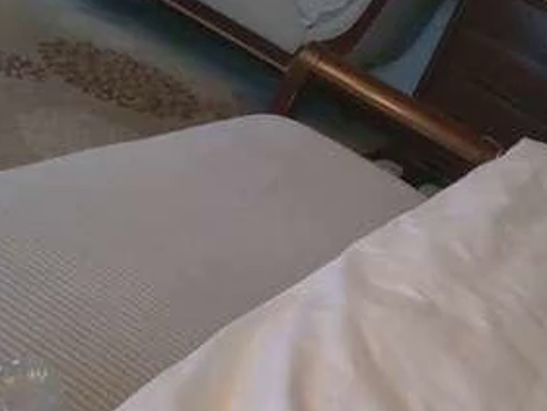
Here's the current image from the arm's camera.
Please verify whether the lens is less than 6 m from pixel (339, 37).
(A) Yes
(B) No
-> (A) Yes
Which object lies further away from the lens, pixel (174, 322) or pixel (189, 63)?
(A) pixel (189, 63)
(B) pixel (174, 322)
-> (A) pixel (189, 63)
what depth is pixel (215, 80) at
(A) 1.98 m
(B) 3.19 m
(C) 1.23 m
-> (B) 3.19 m
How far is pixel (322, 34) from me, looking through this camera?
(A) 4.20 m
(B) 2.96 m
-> (B) 2.96 m
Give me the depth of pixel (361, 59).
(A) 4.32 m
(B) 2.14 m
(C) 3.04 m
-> (C) 3.04 m
